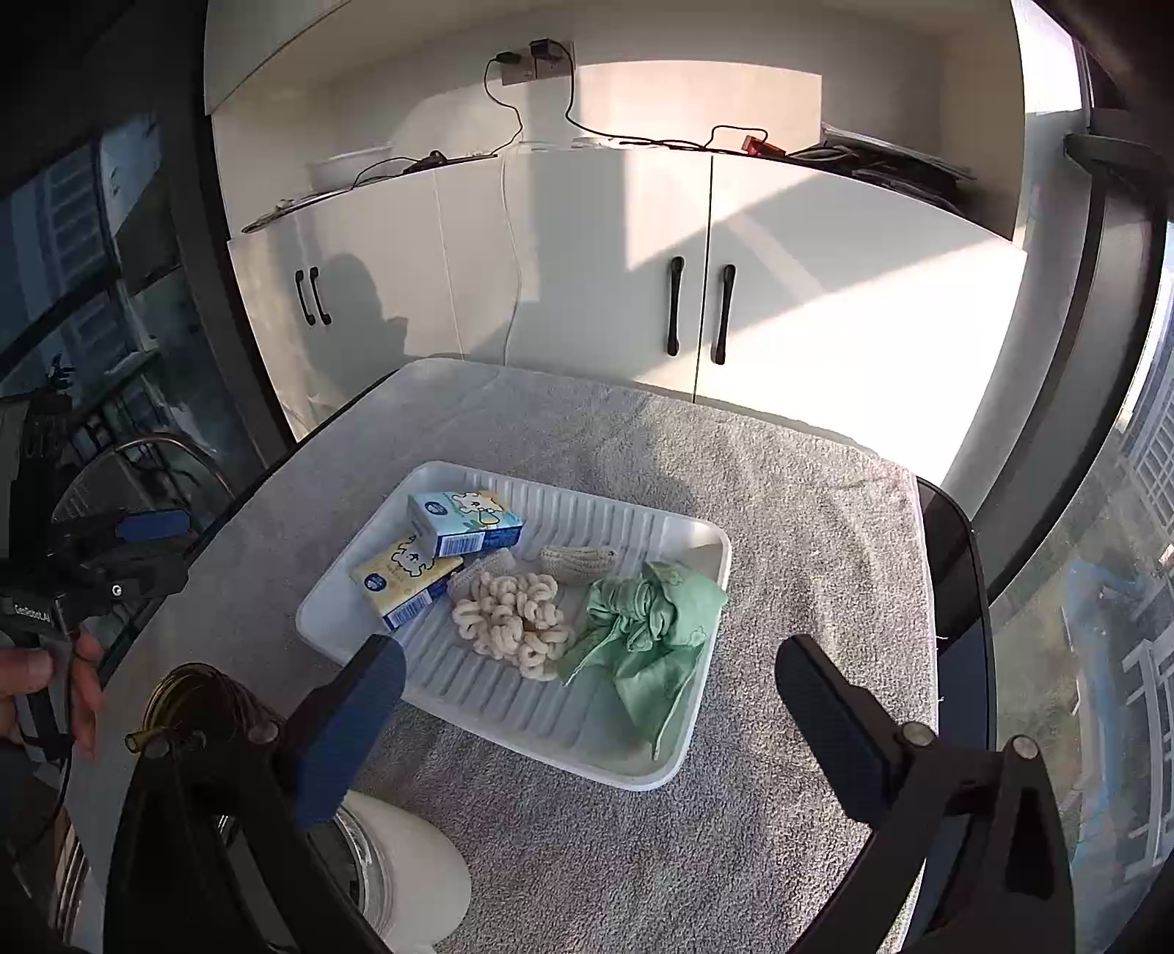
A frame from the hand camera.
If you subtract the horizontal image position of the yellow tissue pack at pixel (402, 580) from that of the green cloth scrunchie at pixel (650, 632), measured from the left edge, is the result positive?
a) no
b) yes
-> b
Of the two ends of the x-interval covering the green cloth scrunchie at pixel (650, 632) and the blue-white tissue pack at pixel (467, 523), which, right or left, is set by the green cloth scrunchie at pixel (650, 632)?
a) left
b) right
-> b
